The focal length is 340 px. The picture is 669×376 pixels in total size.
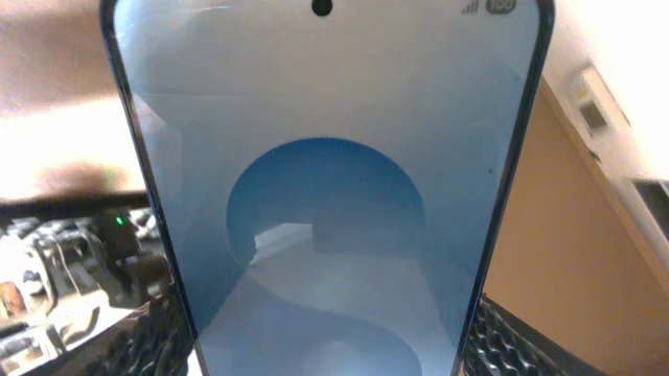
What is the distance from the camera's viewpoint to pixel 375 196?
7.1cm

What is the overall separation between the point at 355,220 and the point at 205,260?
0.119ft

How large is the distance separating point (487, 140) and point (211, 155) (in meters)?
0.054

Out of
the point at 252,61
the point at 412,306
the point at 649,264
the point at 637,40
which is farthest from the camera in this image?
the point at 649,264

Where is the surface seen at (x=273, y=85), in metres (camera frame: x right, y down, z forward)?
(-0.011, -0.019, 0.061)

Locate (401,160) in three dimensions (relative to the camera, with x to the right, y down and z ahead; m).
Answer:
(0.013, -0.006, 0.067)

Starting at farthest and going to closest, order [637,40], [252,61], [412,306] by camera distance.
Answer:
[637,40] → [412,306] → [252,61]

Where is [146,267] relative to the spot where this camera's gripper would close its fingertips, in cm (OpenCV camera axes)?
(-27.9, 8.4, 40.6)

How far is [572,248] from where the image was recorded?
77.6cm

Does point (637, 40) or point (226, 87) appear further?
point (637, 40)

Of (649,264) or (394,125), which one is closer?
(394,125)

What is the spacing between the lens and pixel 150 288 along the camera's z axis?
477mm

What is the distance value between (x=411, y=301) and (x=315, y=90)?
0.180 ft

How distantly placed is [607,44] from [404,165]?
0.633 metres

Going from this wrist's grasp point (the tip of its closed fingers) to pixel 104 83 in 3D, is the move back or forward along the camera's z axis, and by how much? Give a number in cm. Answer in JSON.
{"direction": "forward", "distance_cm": 17.9}

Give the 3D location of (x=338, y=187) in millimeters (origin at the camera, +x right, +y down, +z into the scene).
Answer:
(1, 0, 70)

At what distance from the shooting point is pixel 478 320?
85 millimetres

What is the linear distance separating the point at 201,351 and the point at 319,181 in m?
0.061

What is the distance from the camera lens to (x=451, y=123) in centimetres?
6.4

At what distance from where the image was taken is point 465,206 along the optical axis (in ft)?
0.235

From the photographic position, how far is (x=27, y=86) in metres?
0.242

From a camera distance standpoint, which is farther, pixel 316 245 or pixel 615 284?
pixel 615 284

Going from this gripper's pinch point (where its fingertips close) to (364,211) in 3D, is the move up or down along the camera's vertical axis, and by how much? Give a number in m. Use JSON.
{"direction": "up", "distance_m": 0.029}

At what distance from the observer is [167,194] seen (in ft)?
0.233

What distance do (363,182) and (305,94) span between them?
0.068 feet

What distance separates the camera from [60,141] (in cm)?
31.9

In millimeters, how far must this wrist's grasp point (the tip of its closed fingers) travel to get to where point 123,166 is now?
434
